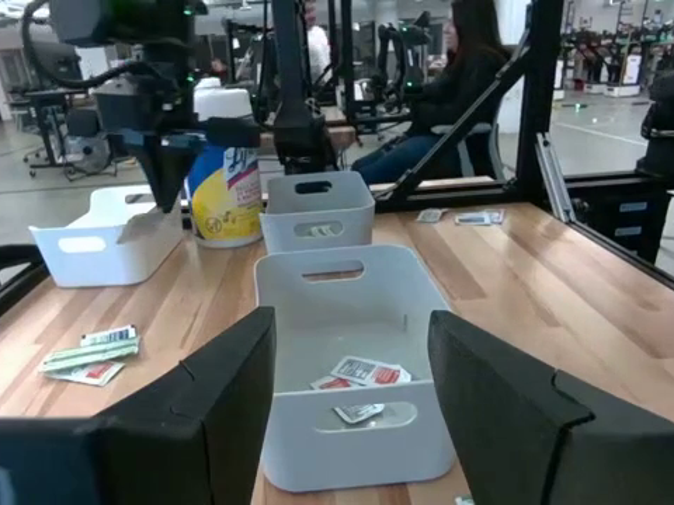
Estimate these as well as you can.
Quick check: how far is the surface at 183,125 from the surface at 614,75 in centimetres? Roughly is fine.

Around 502 cm

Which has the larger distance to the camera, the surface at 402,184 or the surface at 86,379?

The surface at 402,184

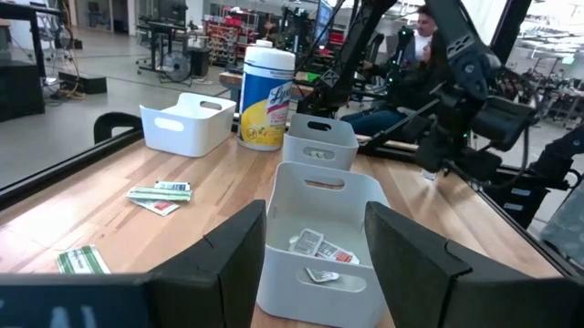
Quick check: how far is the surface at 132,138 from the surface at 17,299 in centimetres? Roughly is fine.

Around 68 cm

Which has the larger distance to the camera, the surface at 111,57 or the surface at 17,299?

The surface at 111,57

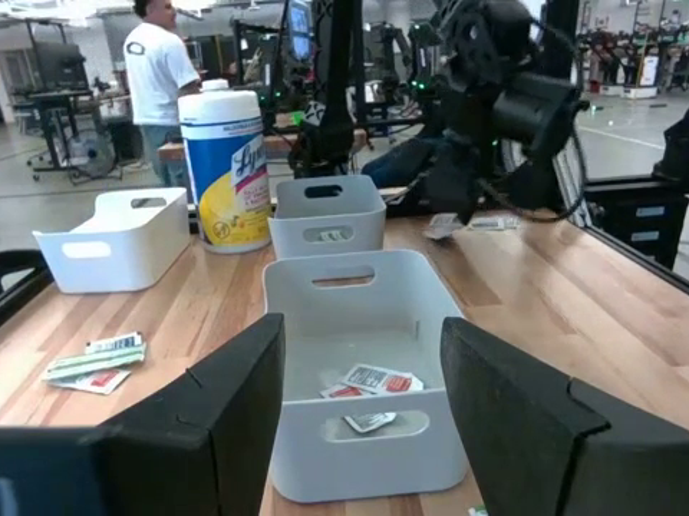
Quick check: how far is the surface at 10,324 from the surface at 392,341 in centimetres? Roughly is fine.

Around 44 cm

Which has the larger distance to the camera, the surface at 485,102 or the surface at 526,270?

The surface at 526,270

